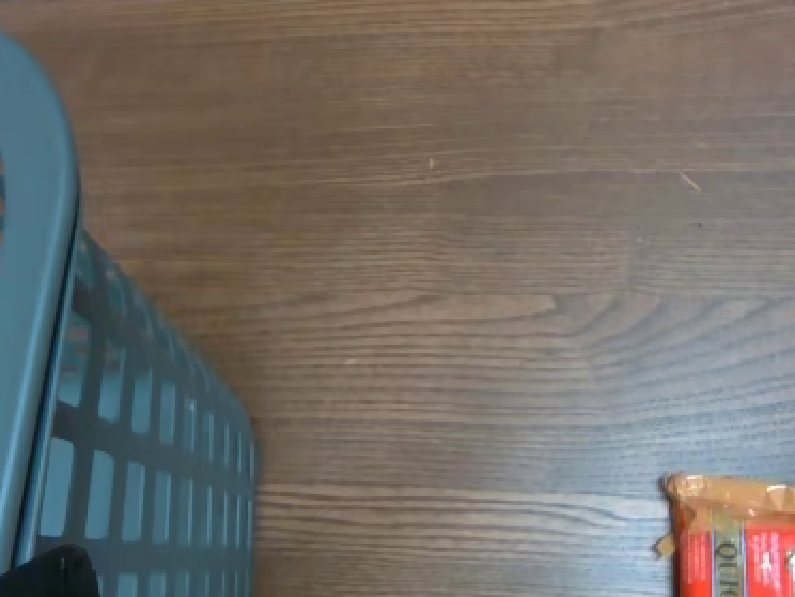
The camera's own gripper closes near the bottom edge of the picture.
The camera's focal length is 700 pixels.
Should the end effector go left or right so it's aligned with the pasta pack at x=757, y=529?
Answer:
Right.
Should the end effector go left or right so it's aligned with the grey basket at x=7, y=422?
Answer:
Left.
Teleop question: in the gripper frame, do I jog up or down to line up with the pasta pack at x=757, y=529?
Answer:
Down.
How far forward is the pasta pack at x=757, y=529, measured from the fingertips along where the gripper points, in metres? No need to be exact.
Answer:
Approx. 0.21m.
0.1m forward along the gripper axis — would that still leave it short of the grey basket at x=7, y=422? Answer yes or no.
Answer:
No.
